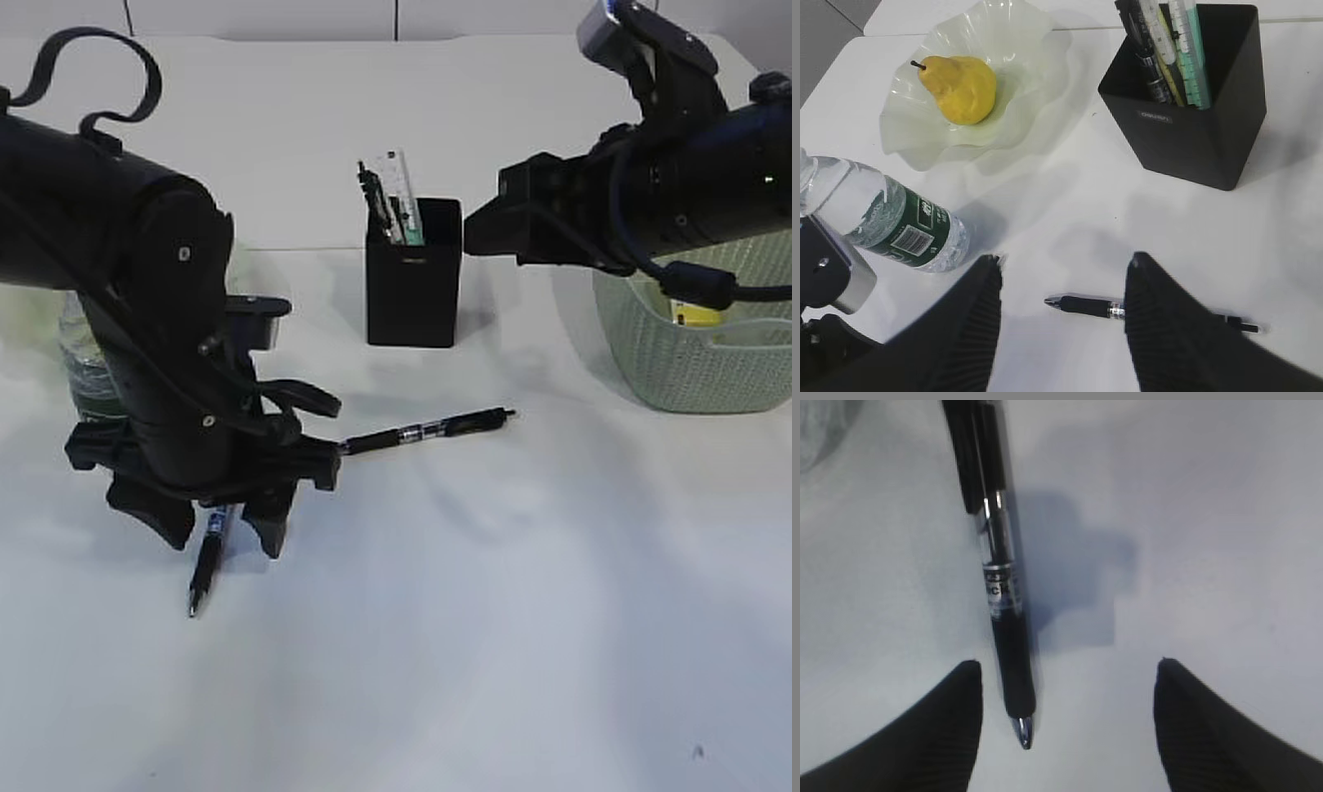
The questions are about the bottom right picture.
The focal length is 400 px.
Input: Is the black pen at [1000, 587] found on the right side of the jaws from the camera's view? (yes/no)
Output: No.
Input: how far ahead along the gripper direction is the black pen at [1000, 587]
A rough figure will do.
Output: Roughly 2 cm ahead of the tips.
